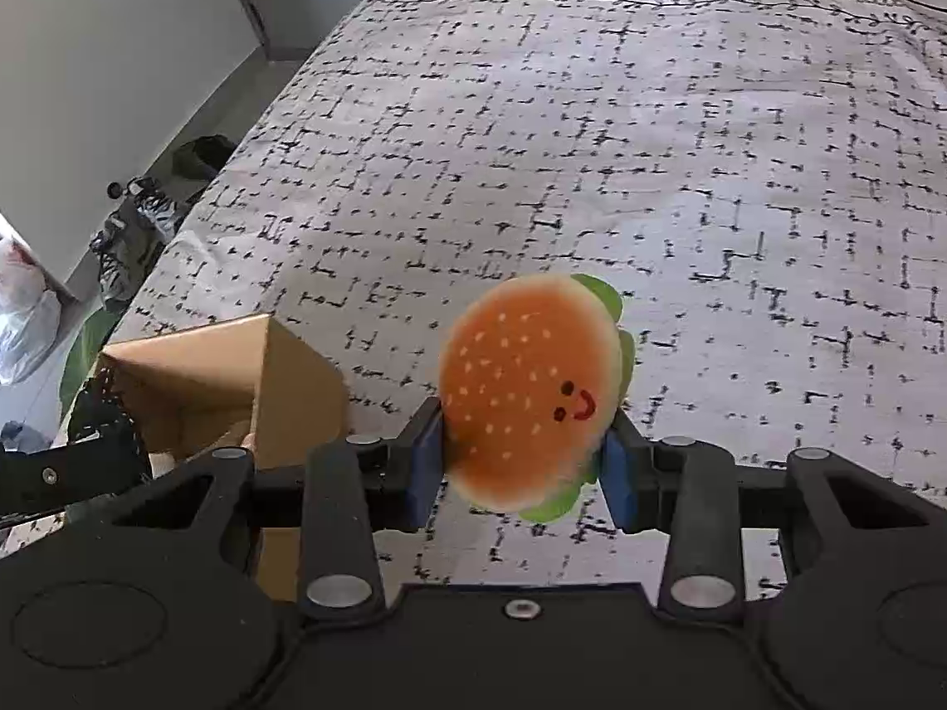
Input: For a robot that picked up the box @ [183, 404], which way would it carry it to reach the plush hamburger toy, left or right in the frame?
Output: right
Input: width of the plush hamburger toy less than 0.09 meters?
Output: yes
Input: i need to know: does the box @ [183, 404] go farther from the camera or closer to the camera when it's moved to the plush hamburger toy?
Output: closer
